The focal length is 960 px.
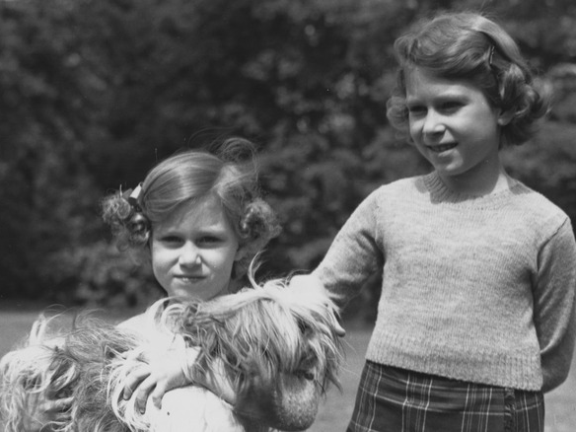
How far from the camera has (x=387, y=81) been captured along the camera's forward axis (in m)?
18.4

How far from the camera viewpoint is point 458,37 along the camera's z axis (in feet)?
8.40

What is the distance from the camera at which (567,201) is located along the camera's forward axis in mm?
18015

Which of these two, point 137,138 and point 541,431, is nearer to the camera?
point 541,431

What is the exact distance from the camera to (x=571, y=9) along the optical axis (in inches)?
722

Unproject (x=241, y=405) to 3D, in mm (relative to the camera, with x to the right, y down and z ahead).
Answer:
(-102, 414, 2104)

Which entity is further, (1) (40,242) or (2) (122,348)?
(1) (40,242)

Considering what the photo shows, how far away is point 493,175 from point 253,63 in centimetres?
1855

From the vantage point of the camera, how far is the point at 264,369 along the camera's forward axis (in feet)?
6.71

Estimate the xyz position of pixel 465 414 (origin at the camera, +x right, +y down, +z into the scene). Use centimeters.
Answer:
(47, 52, 254)

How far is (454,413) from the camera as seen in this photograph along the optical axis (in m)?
2.55

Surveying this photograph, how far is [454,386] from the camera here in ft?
8.38

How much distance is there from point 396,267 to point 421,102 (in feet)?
1.49

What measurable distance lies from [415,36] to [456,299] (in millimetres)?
725

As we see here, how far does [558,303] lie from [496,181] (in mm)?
373

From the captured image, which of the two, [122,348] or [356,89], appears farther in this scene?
[356,89]

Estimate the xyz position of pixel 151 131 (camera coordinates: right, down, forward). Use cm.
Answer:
(-301, -186, 2126)

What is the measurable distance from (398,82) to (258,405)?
3.72 feet

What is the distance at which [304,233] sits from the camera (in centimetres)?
1939

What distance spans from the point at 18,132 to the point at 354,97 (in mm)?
6990

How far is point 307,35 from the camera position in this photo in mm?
20718
